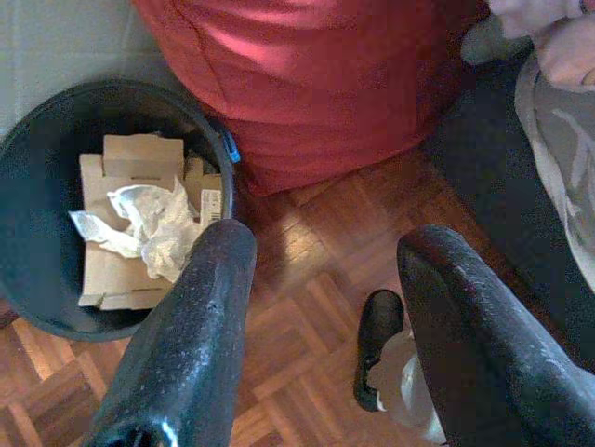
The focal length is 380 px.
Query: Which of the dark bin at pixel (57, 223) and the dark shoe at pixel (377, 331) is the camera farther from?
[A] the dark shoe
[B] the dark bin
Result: [A] the dark shoe
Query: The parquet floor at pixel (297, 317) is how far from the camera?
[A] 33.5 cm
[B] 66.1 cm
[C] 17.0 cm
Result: [B] 66.1 cm
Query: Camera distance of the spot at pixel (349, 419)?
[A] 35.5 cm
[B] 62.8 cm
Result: [B] 62.8 cm
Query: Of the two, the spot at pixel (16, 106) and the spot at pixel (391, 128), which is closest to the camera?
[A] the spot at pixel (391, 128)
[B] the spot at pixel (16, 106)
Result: [B] the spot at pixel (16, 106)
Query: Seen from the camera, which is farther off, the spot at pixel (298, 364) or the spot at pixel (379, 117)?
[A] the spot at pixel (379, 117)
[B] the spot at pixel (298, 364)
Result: [B] the spot at pixel (298, 364)
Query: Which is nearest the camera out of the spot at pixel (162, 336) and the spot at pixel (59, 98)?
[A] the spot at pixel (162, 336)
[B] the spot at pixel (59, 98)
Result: [A] the spot at pixel (162, 336)
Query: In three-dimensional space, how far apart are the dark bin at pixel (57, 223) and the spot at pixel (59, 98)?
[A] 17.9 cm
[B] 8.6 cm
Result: [A] 17.9 cm
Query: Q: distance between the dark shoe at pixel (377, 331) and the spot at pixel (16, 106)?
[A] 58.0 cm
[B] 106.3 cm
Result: [A] 58.0 cm
